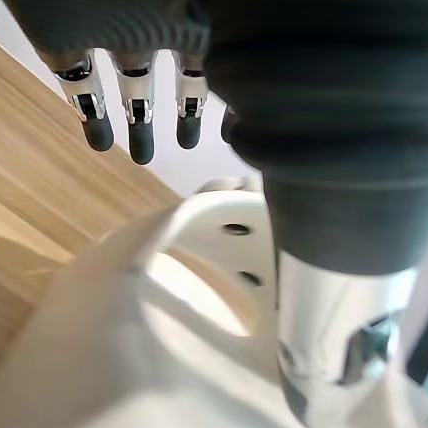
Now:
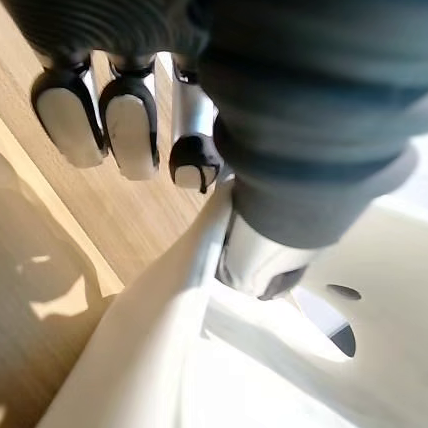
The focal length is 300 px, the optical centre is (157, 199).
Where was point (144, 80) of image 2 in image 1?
on the gripper
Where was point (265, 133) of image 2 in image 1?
on the gripper
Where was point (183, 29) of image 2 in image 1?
on the gripper
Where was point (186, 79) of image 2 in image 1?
on the gripper
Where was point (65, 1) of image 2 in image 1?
on the gripper
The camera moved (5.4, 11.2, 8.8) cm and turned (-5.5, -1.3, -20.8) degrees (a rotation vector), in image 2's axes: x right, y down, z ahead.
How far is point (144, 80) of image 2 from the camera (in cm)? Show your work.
Same point in image 1: it moves with the camera, so can't triangulate
Estimated depth ≈ 8.8 cm
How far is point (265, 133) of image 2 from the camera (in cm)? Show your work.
Same point in image 1: it moves with the camera, so can't triangulate
Estimated depth ≈ 5.4 cm
